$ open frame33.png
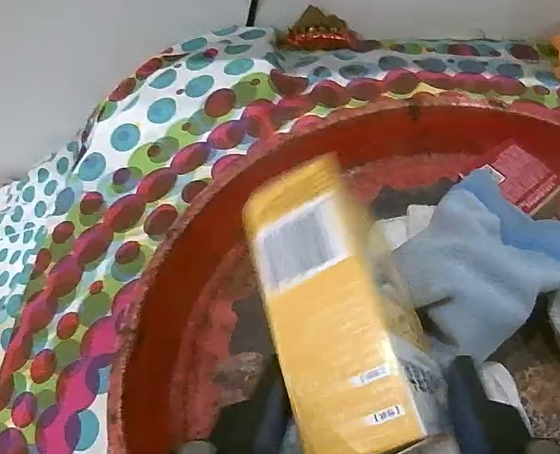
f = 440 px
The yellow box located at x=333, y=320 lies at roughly 103mm from the camera.
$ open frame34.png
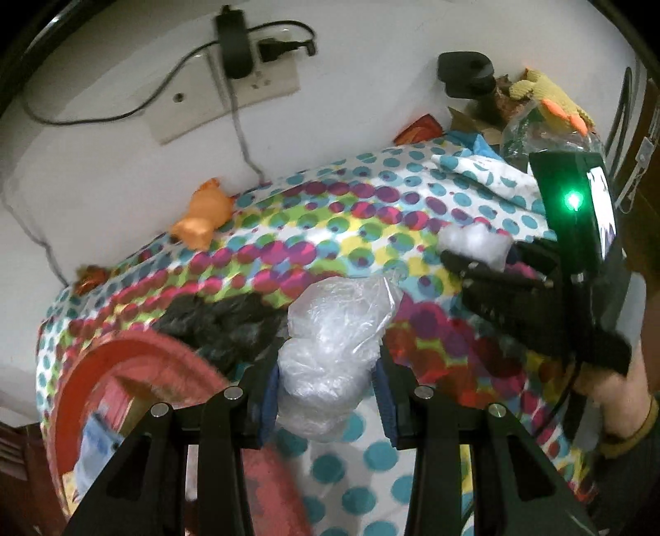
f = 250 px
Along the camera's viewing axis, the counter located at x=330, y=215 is 272mm out.
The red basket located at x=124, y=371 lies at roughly 195mm from the camera.
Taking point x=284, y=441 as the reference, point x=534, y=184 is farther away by 66mm.
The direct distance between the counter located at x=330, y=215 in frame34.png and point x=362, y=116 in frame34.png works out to 157mm.
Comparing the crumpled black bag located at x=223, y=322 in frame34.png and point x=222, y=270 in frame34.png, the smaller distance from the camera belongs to the crumpled black bag located at x=223, y=322 in frame34.png.
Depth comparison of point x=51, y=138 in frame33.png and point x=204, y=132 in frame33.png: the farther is point x=51, y=138 in frame33.png.
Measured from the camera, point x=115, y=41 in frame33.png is 435mm away.
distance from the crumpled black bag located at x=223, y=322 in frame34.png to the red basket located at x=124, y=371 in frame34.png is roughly 156mm
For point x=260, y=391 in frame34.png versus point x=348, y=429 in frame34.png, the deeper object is point x=348, y=429 in frame34.png.
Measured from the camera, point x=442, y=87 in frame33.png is 319mm away.
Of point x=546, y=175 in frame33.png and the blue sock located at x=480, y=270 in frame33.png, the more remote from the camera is point x=546, y=175 in frame33.png.
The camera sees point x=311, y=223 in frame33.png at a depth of 120mm.
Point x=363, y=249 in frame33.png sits 113mm from the camera.
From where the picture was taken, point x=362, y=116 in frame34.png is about 290mm away.
